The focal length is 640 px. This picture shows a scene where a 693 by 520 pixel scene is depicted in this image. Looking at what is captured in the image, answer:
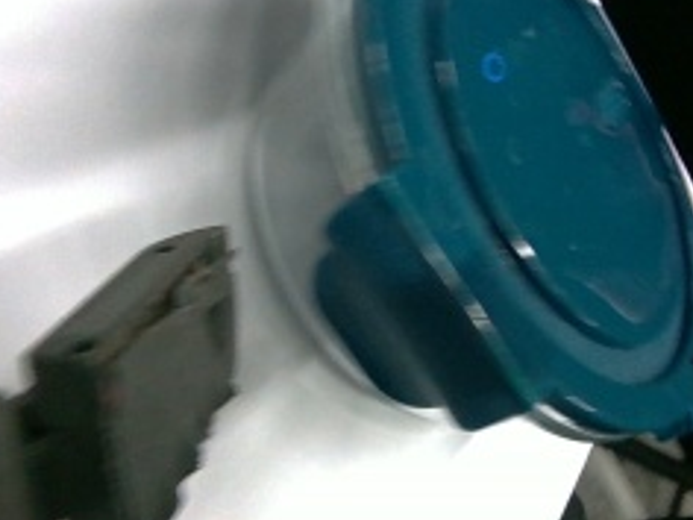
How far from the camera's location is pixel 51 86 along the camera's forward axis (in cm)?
15.6

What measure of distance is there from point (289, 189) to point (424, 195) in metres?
0.075

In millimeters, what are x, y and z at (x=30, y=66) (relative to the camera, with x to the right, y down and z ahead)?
(-73, -45, 155)

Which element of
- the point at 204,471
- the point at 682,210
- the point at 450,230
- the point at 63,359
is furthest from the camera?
the point at 682,210

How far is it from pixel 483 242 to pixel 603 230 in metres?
0.051

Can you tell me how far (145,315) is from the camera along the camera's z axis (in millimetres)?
77

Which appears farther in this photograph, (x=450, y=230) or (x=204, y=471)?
(x=204, y=471)

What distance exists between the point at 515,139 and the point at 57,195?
0.345ft

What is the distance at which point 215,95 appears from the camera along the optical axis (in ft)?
0.611

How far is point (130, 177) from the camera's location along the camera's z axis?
16.1cm

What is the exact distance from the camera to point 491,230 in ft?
0.427

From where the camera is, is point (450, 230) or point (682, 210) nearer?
point (450, 230)

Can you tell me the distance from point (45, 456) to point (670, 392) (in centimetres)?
13.8

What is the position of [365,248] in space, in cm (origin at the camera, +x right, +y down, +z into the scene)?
(0.4, -0.2, 12.4)

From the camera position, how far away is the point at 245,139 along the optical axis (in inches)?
7.37

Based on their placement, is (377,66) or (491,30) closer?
(377,66)

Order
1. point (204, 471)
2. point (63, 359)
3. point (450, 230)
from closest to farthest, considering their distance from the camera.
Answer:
1. point (63, 359)
2. point (450, 230)
3. point (204, 471)

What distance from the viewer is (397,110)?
0.125 metres

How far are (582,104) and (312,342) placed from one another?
0.103 metres

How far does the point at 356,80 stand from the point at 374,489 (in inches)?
4.22

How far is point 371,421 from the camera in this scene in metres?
0.180

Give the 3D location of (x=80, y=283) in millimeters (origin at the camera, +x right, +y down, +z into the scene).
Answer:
(-57, 5, 145)

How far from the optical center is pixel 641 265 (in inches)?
6.54
